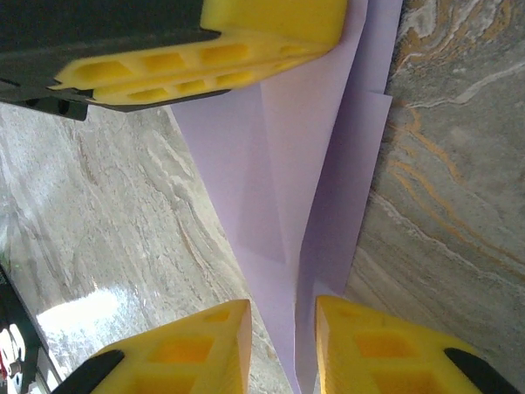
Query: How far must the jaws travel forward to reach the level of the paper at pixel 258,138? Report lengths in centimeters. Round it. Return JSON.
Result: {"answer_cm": 4}
